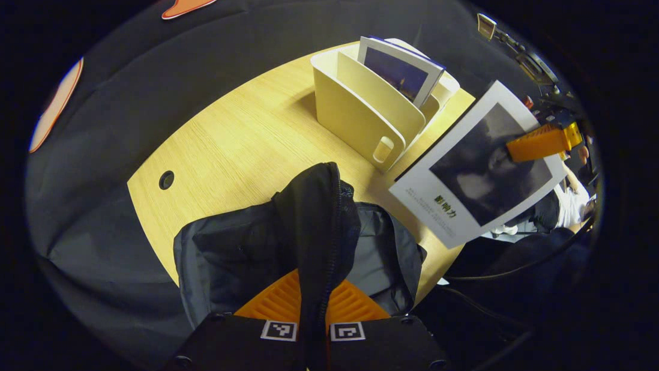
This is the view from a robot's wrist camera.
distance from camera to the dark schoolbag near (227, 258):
0.268 m.
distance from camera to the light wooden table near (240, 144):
0.396 m.
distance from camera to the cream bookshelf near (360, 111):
0.284 m.
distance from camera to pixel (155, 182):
0.348 m.
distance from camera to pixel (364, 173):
0.385 m.
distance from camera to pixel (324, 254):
0.109 m.
